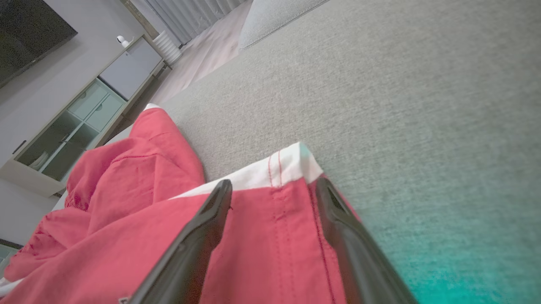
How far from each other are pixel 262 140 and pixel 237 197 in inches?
1.88

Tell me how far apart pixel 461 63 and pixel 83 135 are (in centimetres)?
231.9

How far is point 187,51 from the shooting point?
2917mm

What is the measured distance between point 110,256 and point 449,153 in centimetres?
17.5

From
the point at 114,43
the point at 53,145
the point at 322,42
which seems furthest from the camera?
the point at 114,43

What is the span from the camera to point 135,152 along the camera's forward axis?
158mm

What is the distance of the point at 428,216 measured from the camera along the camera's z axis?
0.247 ft

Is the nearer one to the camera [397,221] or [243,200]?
[397,221]

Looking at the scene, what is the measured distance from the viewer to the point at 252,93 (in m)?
0.187

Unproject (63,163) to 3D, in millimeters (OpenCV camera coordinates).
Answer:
(-1602, -45, 1551)

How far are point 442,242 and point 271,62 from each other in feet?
0.657

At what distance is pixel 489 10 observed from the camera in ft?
0.349

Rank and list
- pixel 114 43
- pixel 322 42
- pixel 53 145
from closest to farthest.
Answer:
pixel 322 42 → pixel 53 145 → pixel 114 43

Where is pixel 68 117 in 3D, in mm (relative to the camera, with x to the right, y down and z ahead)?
(-1639, -421, 1625)

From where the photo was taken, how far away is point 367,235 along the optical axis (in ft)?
0.234

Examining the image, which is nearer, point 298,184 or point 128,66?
point 298,184

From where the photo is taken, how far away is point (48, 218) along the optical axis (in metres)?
0.164

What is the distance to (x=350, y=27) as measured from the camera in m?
0.169

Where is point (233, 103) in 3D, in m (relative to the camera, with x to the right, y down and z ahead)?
(-0.035, -0.062, 0.196)

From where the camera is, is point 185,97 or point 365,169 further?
point 185,97

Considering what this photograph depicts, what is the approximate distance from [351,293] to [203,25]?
13.231 feet

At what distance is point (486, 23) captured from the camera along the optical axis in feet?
0.339

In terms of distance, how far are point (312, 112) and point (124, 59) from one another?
2761 mm
